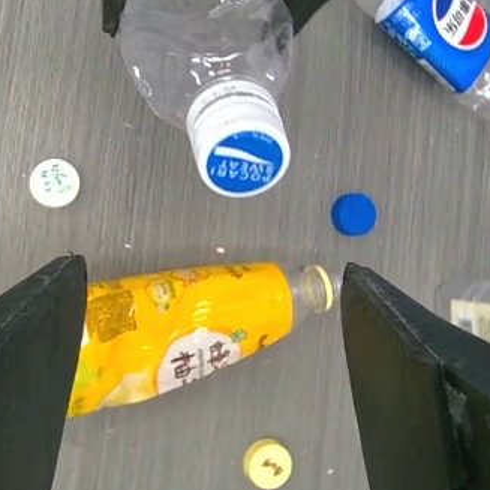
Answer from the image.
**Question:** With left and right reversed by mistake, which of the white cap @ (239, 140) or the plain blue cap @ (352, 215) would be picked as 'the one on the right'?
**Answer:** The white cap.

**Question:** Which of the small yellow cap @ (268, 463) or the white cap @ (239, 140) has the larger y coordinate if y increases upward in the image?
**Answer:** The white cap.

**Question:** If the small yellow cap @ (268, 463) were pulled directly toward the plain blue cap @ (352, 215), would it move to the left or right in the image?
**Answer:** Right.

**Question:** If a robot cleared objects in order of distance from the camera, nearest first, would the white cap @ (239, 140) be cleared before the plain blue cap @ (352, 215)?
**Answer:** Yes.

